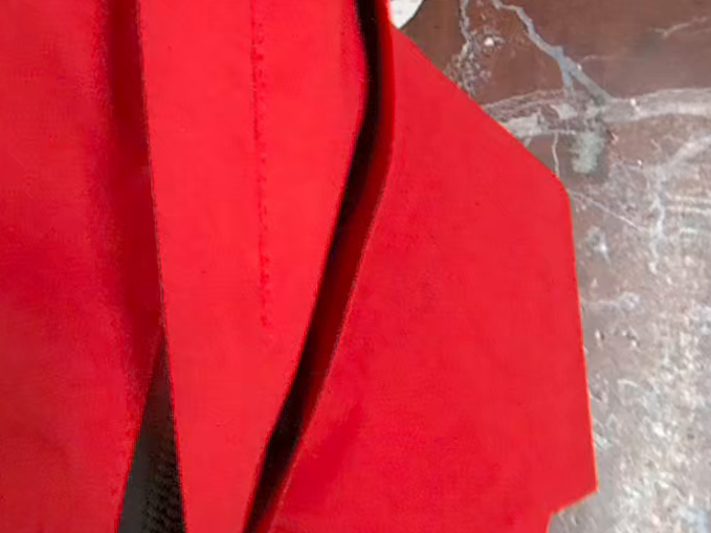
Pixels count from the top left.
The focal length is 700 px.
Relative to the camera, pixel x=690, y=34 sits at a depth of 9.3 in.
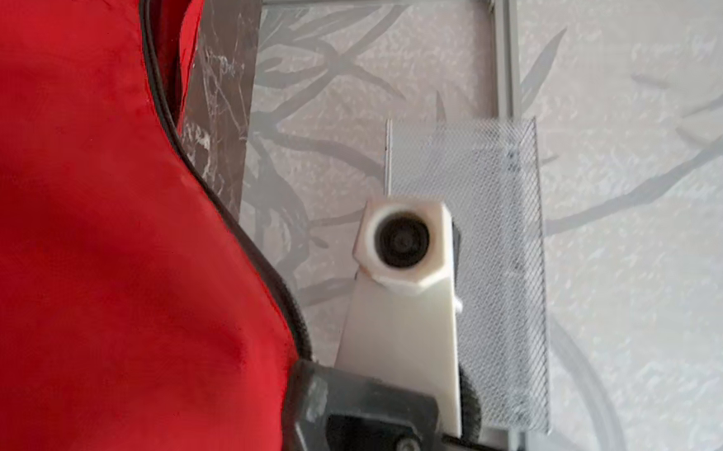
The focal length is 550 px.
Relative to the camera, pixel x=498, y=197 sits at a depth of 32.2 in.
